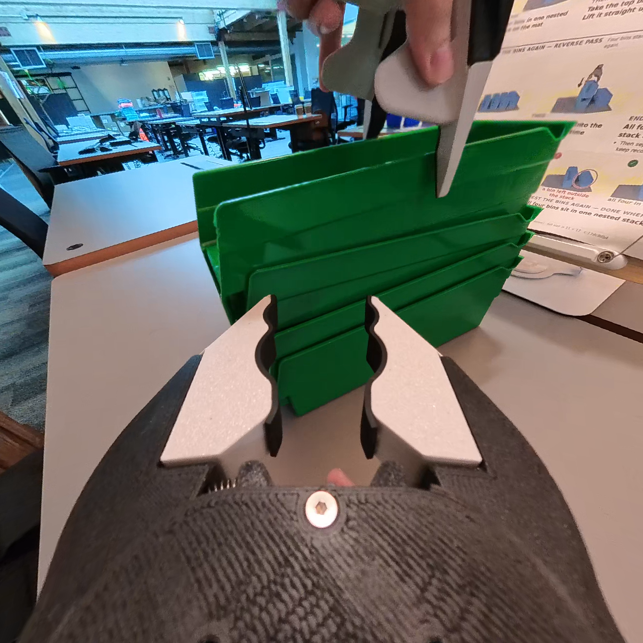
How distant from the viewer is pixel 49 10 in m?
4.555

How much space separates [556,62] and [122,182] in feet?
5.083

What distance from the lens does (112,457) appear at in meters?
0.061

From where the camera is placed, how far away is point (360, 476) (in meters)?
0.233

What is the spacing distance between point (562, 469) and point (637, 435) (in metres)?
0.083

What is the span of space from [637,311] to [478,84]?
40.9 centimetres

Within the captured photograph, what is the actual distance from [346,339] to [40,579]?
28.9cm

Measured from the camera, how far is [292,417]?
281 mm

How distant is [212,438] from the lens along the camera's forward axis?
66 millimetres

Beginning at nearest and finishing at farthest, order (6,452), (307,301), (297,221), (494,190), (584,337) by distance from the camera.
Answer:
(297,221) < (307,301) < (494,190) < (584,337) < (6,452)

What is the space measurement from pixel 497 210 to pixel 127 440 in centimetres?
27.8

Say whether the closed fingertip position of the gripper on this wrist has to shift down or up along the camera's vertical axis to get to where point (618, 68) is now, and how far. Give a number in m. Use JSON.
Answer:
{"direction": "up", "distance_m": 0.237}

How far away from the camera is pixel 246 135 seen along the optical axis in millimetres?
3499

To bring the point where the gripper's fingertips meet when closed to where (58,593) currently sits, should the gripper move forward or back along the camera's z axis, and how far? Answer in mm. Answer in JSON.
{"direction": "back", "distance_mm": 110}

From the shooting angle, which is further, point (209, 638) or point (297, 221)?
point (297, 221)

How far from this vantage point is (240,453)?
0.066 metres

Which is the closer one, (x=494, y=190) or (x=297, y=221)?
(x=297, y=221)

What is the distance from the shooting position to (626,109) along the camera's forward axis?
266mm

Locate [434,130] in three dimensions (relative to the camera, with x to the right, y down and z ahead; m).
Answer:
(0.111, -0.186, 0.263)

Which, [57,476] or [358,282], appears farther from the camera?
[57,476]

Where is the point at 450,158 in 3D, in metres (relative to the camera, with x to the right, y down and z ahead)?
(0.075, -0.095, 0.157)

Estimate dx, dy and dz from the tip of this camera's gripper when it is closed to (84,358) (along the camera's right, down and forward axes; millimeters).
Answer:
(-332, 67, 225)

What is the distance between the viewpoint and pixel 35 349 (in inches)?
62.23

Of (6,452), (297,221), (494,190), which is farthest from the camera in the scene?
(6,452)

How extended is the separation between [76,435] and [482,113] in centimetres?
62.3

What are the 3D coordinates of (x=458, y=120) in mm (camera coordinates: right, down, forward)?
(75, -110, 147)

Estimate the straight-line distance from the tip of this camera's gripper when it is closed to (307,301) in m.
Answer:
0.036
